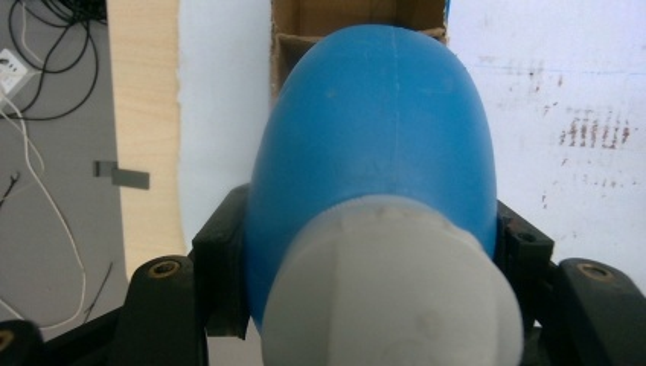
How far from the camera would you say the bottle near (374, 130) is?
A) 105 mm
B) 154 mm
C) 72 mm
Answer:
C
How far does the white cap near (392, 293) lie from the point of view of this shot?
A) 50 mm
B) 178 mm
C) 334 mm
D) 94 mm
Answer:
A
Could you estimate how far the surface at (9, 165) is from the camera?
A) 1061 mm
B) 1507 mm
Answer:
A
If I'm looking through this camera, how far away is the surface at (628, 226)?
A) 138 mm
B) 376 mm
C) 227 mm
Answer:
B
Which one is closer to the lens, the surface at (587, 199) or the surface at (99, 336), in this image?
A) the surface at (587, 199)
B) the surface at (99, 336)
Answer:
B
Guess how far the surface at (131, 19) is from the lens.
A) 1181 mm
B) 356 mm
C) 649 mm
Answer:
B
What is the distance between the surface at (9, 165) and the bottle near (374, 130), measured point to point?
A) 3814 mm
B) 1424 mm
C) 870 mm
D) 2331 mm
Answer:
B
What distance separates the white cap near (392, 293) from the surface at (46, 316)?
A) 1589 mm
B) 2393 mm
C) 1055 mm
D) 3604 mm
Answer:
A
